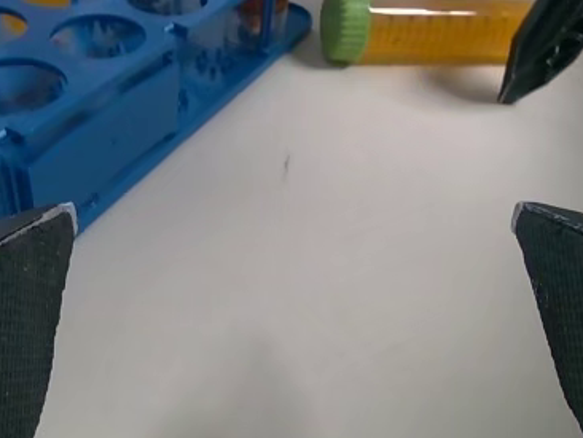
In the actual world, pixel [13, 97] is how far from pixel [42, 175]?
(1) 1.2 in (2) 1.8 in
=> 1
Estimate depth: pixel [42, 175].
(1) 6.1 in (2) 4.1 in
=> 1
For this image, determine the depth of pixel [142, 406].
(1) 5.7 in (2) 3.9 in (3) 1.7 in (4) 2.6 in
=> 1
Please tell me the depth of pixel [316, 228] as seen from the camera.
(1) 3.7 in (2) 7.8 in
=> 2
What is the distance between the camera and pixel [465, 99]?
(1) 10.4 in (2) 17.9 in
=> 1
Is pixel [13, 97] farther from the camera than pixel [569, 239]?
(1) Yes (2) No
=> 1
